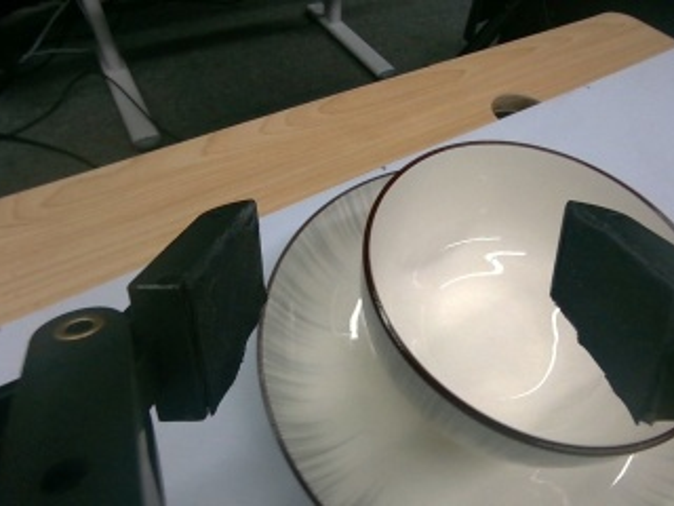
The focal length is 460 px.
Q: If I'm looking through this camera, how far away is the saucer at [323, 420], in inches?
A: 6.6 inches, roughly.
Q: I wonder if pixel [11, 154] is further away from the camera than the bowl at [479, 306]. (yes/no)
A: Yes
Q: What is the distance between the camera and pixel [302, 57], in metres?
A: That's 1.593 metres.
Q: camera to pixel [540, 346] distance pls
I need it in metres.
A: 0.195 metres, roughly.
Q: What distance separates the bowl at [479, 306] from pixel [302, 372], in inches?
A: It comes to 3.4 inches.
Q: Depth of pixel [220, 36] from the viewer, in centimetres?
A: Roughly 164.6 centimetres.
